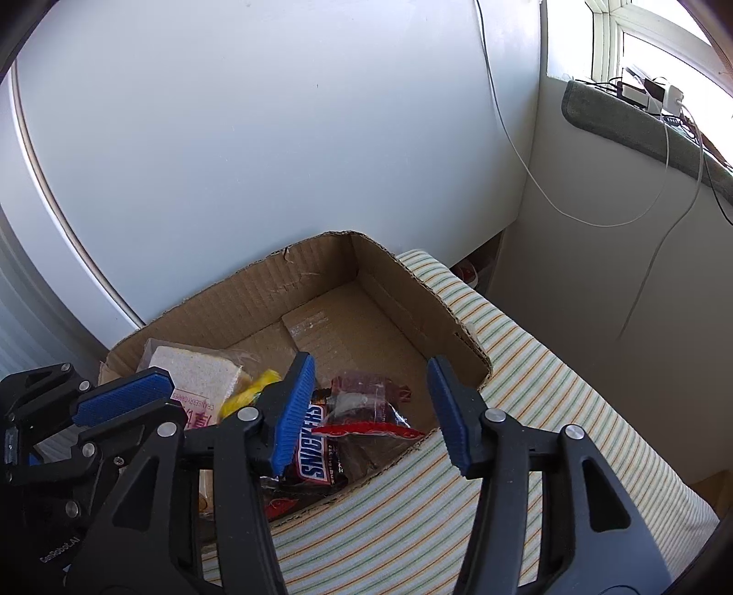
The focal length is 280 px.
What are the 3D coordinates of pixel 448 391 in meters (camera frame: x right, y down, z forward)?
(0.027, 0.035, 0.089)

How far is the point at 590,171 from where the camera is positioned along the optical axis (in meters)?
0.323

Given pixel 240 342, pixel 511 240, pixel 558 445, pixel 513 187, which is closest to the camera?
pixel 558 445

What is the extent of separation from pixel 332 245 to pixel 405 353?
0.345ft

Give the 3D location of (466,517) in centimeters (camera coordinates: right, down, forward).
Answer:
(6.1, 14.3, 12.5)

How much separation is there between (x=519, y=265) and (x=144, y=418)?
0.659 metres

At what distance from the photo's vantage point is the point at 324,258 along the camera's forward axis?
0.236 meters

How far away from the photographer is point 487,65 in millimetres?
236

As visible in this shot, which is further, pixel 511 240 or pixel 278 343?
pixel 511 240

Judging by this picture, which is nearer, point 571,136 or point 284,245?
point 284,245

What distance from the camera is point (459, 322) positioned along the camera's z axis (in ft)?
0.508

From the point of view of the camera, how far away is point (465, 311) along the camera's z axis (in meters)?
0.231

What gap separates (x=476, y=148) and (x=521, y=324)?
19.07 inches

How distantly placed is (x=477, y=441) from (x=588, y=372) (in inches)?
25.07

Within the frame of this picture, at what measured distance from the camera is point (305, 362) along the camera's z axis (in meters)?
0.107

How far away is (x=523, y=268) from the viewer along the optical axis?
1.832ft

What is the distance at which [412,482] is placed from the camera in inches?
5.81

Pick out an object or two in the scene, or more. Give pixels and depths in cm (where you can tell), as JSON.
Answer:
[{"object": "striped cloth", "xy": [540, 402], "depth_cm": 16.8}, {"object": "red seal", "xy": [366, 408]}, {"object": "collection box", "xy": [375, 293], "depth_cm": 23.9}, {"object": "white wall", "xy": [275, 128], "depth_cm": 17.0}, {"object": "box floor", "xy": [347, 321], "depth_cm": 23.3}, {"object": "yellow candy wrapper", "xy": [249, 393]}]
